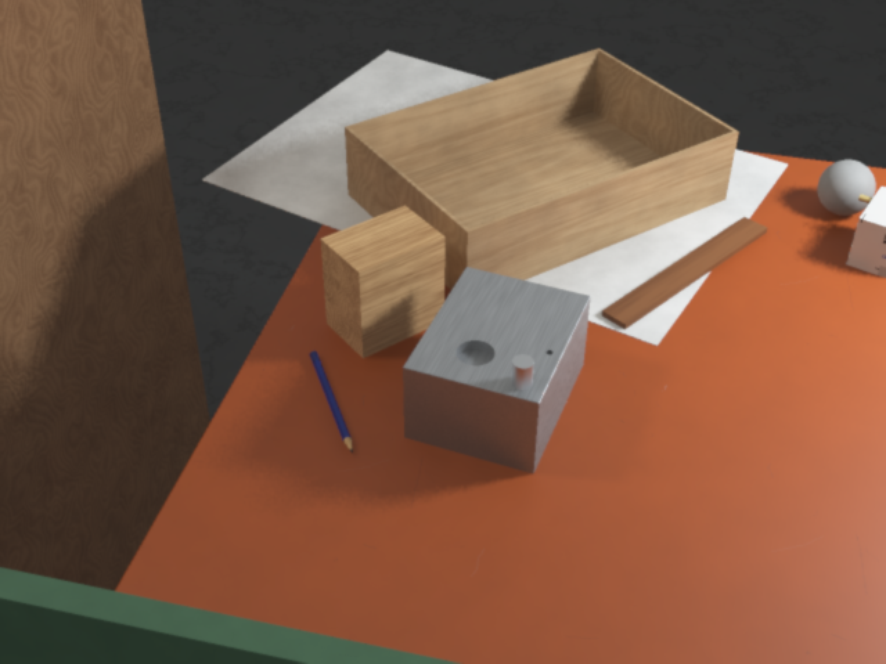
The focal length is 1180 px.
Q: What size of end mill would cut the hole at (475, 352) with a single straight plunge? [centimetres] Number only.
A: 3.1
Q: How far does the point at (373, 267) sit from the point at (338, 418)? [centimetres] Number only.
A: 12.9
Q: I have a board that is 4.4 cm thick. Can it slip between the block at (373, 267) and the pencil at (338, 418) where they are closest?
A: no
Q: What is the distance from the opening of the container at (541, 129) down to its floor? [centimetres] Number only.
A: 7.8
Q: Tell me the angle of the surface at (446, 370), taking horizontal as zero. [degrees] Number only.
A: 1
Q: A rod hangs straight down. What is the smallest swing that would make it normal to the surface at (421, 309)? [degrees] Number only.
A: 90
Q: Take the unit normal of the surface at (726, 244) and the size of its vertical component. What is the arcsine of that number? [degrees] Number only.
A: 89
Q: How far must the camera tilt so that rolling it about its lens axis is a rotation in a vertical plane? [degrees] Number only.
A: 39
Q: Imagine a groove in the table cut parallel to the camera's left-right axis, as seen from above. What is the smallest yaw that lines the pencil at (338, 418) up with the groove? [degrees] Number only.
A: 71
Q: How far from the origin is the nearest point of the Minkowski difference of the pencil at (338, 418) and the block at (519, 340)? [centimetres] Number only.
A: 4.3
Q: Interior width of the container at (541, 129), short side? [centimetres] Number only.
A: 21.5
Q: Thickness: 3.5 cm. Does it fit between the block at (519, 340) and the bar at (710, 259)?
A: yes
